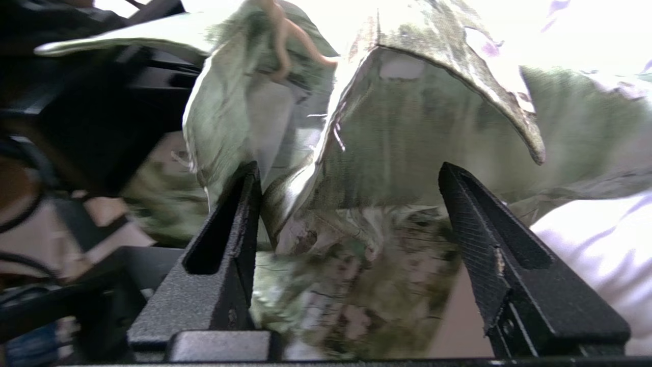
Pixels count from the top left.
The photo places the spot at pixel (624, 16) at a depth of 425 mm.
The photo places the spot at pixel (472, 340) at a depth of 394 mm.
The photo places the spot at pixel (594, 26) at a depth of 433 mm.
Measured point to point, the spot at pixel (594, 26) and the spot at pixel (624, 16) are 34 mm apart.
